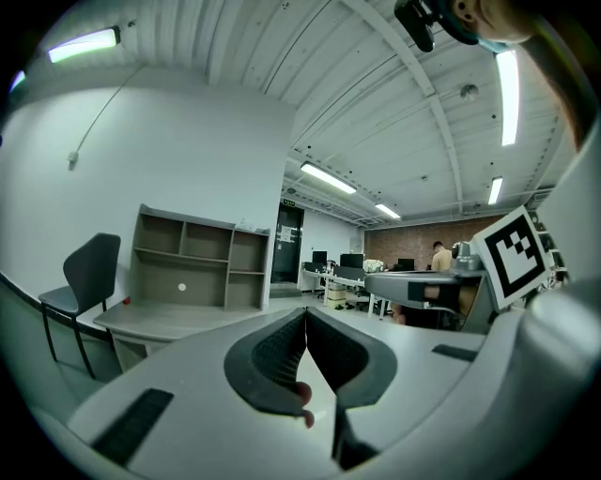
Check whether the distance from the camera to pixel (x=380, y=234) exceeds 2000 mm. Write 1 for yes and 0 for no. 1
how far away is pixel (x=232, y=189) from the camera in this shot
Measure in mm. 991 mm.
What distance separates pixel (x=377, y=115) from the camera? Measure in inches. 52.2 in.
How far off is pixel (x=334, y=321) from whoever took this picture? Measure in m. 0.082 m.
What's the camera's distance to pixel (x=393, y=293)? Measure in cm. 12.8 cm.
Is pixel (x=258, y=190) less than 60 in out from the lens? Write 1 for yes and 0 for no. 1
